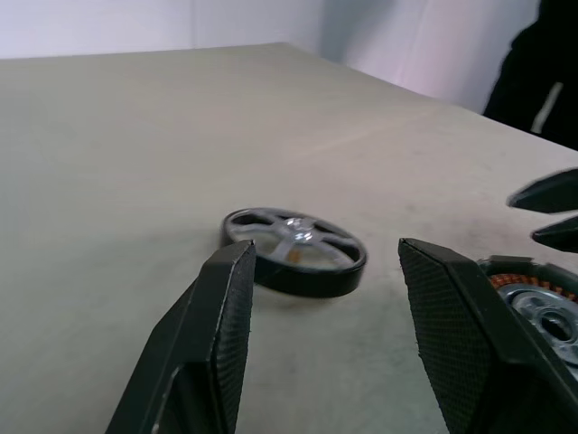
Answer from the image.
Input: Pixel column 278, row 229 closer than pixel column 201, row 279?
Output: No.
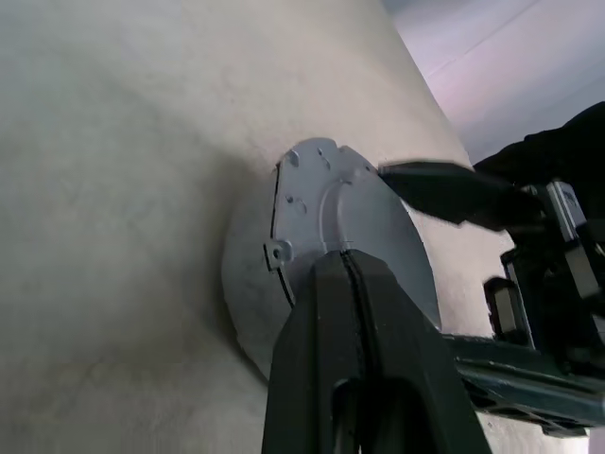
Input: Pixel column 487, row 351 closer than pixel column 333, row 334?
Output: No.
